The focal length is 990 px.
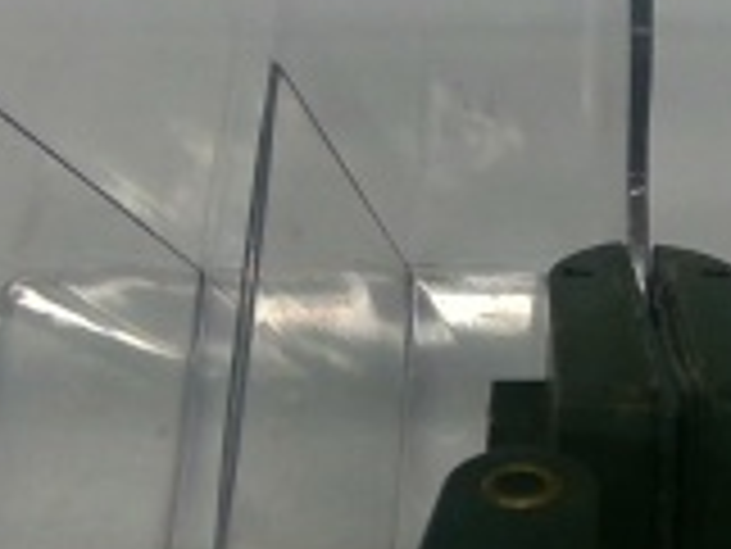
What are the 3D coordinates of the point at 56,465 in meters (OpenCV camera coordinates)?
(-0.057, 0.036, 0.201)

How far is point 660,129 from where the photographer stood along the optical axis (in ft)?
0.632

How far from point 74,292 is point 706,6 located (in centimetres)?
13.9

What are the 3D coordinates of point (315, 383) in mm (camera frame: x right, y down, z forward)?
(-8, 20, 190)

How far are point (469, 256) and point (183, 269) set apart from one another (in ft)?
0.180

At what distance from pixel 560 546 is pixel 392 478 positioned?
12.0cm

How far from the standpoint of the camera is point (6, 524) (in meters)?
0.201

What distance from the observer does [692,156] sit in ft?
0.624

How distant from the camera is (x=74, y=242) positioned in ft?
0.663

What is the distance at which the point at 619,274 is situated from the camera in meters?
0.097

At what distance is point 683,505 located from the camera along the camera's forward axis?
0.252ft

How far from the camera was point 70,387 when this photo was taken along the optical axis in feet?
0.667

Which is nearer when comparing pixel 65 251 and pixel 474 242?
pixel 474 242

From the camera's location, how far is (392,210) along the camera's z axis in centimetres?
18.4

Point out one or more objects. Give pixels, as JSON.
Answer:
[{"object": "clear box", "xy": [156, 183]}]
